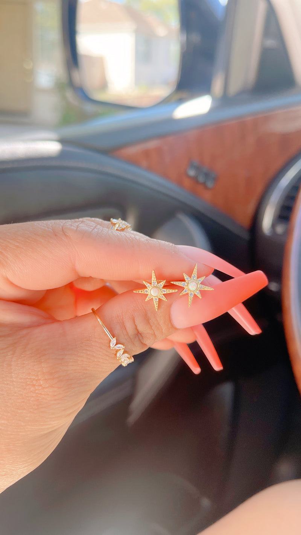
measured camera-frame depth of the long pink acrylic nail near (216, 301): 18cm
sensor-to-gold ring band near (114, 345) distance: 18cm
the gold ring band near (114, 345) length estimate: 2cm
